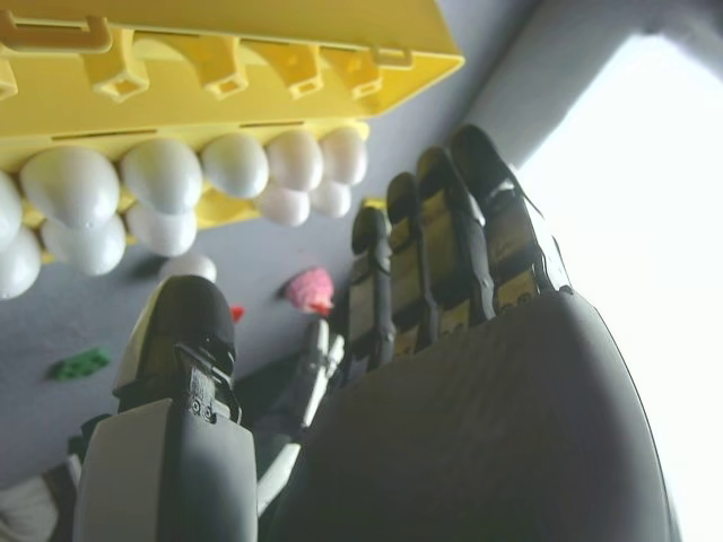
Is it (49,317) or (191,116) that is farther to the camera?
(49,317)

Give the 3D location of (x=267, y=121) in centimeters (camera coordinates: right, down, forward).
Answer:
(-7.6, -10.6, 23.7)

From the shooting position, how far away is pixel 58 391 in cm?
42.6

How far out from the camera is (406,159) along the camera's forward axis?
456 mm

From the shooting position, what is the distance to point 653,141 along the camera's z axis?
32.8 centimetres

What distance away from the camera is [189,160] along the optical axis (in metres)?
0.217

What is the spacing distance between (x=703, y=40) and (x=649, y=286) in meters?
0.222

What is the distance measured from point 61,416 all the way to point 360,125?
1.742 ft

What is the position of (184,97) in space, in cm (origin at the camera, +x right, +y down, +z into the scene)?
(-11.1, -10.4, 20.2)

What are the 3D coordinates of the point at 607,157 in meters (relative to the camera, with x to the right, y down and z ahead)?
(0.215, -0.127, 0.362)

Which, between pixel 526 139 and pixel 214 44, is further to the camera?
pixel 526 139

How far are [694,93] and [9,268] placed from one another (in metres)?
0.480

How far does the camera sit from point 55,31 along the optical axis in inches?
4.00

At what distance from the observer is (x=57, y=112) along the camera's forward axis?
167 mm

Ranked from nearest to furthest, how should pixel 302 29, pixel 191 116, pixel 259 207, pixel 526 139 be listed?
pixel 302 29 → pixel 191 116 → pixel 259 207 → pixel 526 139

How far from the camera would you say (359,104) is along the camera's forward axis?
28.3cm

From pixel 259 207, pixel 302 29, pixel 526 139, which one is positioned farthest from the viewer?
pixel 526 139

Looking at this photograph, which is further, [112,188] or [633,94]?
[633,94]

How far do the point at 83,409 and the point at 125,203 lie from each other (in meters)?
0.426

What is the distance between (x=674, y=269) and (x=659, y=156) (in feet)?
0.370

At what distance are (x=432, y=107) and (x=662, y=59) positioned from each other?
20.5 cm

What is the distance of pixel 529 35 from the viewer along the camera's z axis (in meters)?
0.378

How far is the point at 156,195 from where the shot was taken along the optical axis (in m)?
0.211
